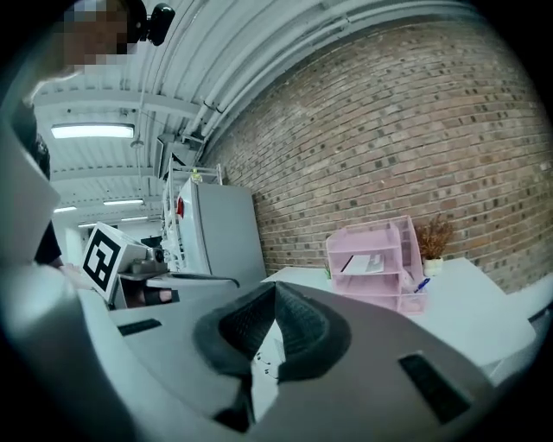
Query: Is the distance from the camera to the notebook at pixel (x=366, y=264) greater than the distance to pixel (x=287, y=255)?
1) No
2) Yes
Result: 1
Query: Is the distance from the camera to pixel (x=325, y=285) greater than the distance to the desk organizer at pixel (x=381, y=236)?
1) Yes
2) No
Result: 1
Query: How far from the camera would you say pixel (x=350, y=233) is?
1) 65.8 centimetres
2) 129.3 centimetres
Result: 1
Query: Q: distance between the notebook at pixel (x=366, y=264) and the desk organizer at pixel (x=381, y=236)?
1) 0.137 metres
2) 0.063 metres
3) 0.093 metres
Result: 1
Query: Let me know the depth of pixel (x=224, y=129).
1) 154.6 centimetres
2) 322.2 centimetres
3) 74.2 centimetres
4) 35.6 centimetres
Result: 1
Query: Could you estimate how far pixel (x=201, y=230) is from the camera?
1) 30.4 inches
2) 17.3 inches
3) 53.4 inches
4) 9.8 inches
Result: 1
